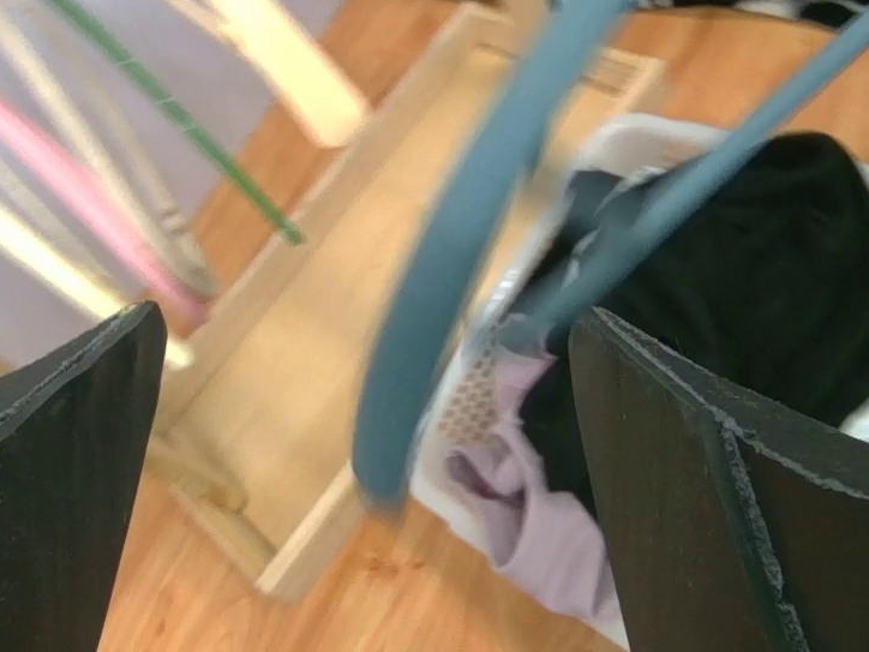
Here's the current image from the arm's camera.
Q: Does the lilac garment seen at x=544, y=536 appear on the left or right relative to the tool tip?
A: right
Q: fingertips to the lilac garment seen at x=544, y=536, forward component along the approach axis only, in centimetres? Roughly is fine. Don't use digits.
A: seven centimetres
Q: How far am I from the black garment seen at x=762, y=293, measured at the fingertips, in centimetres? Roughly is fine. Don't use digits.
A: forty centimetres
